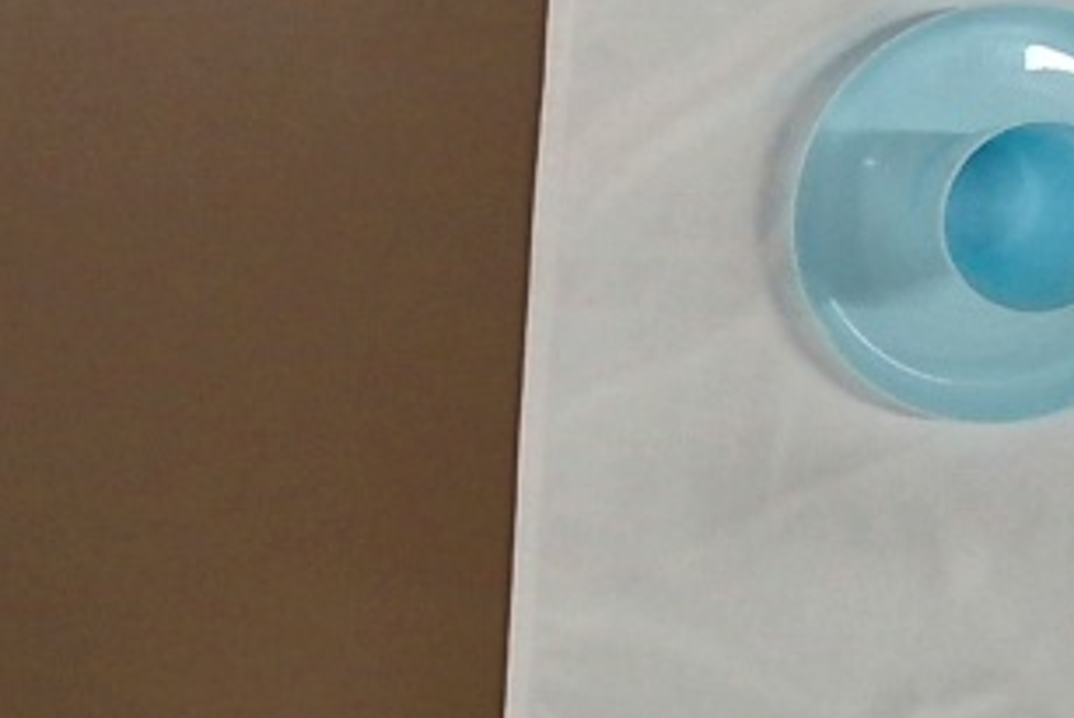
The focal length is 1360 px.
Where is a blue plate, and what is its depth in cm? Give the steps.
Position in the image: (1005, 176)
Edge pixels: (1002, 8), (1002, 418)
Span in the image = 418 - 8 = 410 px
Actual span ≈ 18.2 cm
Depth = focal length * actual span / span in the image = 1360 * 18.2 / 410 = 60.4 cm
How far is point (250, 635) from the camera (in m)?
0.657
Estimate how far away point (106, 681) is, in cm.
66.4
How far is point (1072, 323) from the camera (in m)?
0.609
